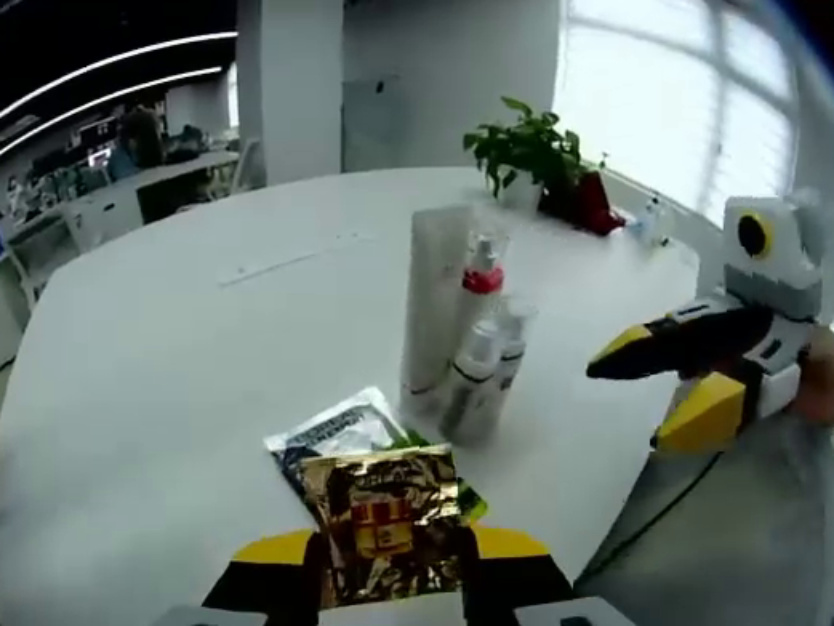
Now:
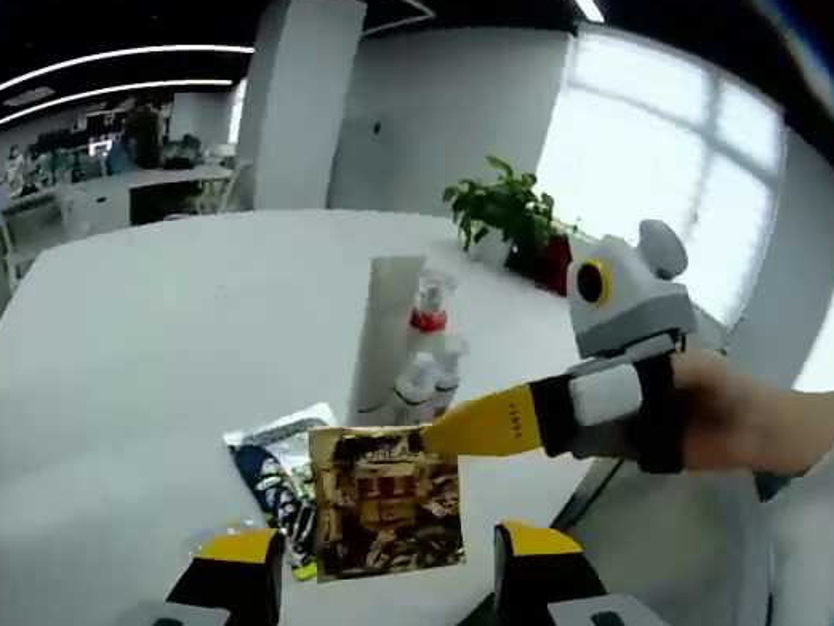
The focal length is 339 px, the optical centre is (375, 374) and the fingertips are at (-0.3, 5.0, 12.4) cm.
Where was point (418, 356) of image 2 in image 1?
[479, 324]
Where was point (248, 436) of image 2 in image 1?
[292, 437]
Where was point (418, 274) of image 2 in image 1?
[466, 227]
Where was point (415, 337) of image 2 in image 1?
[470, 301]
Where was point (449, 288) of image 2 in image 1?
[503, 240]
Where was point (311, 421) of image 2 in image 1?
[360, 410]
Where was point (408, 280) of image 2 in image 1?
[456, 235]
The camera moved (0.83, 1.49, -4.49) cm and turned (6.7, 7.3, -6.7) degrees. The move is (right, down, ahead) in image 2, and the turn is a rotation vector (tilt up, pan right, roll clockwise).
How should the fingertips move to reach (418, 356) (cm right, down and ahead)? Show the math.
Same point in image 1: (479, 324)
Lens distortion: small
Corrected for the turn = (479, 324) rotated by (-6.7, -7.3, 6.7) degrees = (435, 374)
Disparity in y = 374 − 356 = 18 px
Pixels from centre = 374 − 374 = 0 px
Depth = (focal length × move down − pixels from centre × move ahead) / disparity = (339 × 1.49 − 0 × (-4.49)) / 18 = (505.11 − 0) / 18 = 505.11 / 18 = 28.1 cm
Right of the camera = (x − centre x) × depth / focal length = (418 − 375) × 28.1 / 339 = 3.6 cm
Down from the camera = (y − centre y) × depth / focal length = (356 − 374) × 28.1 / 339 = -1.5 cm
Offset = (right, down, depth) − fingertips = (3.6, -1.5, 28.1) − (-0.3, 5.0, 12.4) = (3.9, -6.5, 15.7) cm
Would the fingertips close on that exact spot? no
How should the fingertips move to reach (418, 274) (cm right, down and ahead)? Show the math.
Same point in image 1: (466, 227)
Lens distortion: too large to triangulate
Depth ≈ 27.6 cm
Right of the camera ≈ 3.7 cm
Down from the camera ≈ -8.4 cm
Offset = (right, down, depth) − fingertips = (3.7, -8.4, 27.6) − (-0.3, 5.0, 12.4) = (4.0, -13.4, 15.2) cm
Would the fingertips close on that exact spot? no
